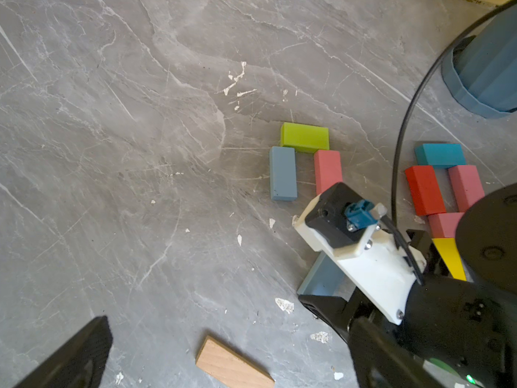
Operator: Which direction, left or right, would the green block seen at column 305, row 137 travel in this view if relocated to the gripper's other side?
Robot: left
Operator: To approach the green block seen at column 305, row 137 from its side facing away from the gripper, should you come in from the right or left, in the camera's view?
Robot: right
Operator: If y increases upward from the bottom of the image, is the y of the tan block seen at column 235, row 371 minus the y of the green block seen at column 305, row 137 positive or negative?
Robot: negative
